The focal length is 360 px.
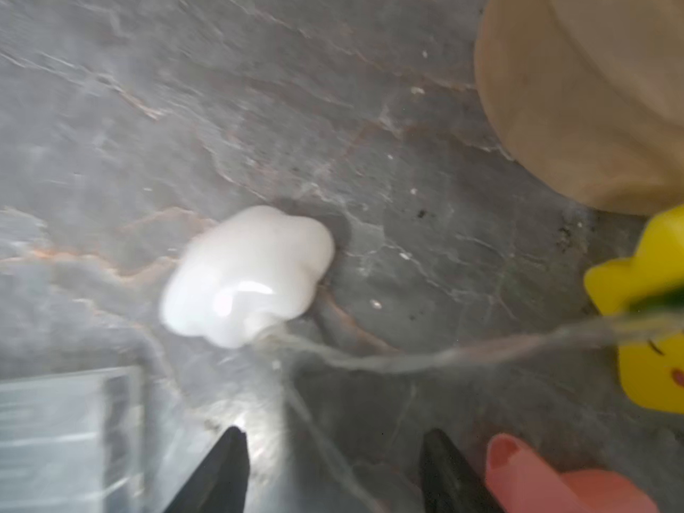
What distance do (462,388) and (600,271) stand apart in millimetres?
54

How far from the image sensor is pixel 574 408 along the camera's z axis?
112mm

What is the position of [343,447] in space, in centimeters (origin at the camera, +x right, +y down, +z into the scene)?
(0.0, 5.6, 11.6)

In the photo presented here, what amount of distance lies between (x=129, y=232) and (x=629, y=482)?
0.568 feet

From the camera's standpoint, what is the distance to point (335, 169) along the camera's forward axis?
5.00 inches

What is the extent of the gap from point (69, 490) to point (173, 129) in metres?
0.12

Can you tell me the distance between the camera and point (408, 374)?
11.7 cm

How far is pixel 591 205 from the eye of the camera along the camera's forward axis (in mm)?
118

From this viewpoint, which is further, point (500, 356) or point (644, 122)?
point (500, 356)

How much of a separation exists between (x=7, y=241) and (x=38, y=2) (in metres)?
0.10

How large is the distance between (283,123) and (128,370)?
9.7 cm

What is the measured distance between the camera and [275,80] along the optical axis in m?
0.13

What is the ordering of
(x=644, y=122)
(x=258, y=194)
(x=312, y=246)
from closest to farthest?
1. (x=644, y=122)
2. (x=312, y=246)
3. (x=258, y=194)

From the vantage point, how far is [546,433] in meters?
0.11

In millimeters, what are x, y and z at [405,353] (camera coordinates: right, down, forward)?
(20, 29, 118)

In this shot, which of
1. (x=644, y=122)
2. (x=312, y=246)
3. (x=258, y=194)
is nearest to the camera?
(x=644, y=122)

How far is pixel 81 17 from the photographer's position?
0.14 meters

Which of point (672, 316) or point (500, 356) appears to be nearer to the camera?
point (672, 316)

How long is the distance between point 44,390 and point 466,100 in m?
0.18

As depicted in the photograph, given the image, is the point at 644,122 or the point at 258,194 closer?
the point at 644,122

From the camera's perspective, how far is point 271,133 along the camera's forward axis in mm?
130

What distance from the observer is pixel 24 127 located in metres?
0.14

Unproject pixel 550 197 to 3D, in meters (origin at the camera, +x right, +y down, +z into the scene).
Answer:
(0.070, -0.019, 0.120)
